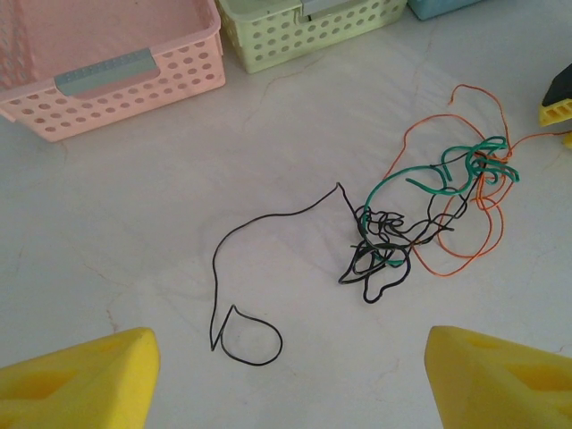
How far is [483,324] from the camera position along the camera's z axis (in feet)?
0.969

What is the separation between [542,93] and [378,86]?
0.174 metres

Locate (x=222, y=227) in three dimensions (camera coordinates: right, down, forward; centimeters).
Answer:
(-6.0, 1.2, 32.6)

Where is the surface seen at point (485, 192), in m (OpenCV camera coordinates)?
(0.191, -0.020, 0.334)

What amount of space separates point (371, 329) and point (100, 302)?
0.235 meters

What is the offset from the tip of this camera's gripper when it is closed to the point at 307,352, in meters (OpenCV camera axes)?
(0.015, 0.080, 0.196)

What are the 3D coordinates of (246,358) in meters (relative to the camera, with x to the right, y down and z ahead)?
(-0.033, 0.119, 0.289)

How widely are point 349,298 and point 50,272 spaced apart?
0.269 metres

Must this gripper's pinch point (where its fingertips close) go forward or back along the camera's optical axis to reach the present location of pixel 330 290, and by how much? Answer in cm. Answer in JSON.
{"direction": "forward", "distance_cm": 21.3}

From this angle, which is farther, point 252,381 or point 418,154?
point 418,154

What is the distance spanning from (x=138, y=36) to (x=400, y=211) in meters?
0.345

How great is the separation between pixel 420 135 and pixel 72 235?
351mm

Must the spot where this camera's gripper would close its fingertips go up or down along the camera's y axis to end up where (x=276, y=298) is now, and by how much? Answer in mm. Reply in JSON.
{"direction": "down", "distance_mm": 38}

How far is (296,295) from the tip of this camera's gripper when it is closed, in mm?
215

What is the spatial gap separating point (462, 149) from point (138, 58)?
311mm

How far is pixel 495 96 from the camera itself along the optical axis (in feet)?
1.212

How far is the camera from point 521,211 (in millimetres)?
328

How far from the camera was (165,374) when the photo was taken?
28.6 centimetres

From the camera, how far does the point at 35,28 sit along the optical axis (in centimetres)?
39.9

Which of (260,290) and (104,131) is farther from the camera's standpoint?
(104,131)

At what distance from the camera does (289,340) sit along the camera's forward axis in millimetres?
293

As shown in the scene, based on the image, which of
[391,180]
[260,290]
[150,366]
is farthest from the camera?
[391,180]

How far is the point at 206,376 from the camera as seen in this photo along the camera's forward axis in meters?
0.285

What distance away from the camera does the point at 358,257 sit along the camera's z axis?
311 mm

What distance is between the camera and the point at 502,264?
31.2cm

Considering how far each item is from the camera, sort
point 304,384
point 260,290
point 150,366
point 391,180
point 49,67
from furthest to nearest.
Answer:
1. point 49,67
2. point 391,180
3. point 260,290
4. point 304,384
5. point 150,366

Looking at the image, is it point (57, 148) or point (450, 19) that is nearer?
point (57, 148)
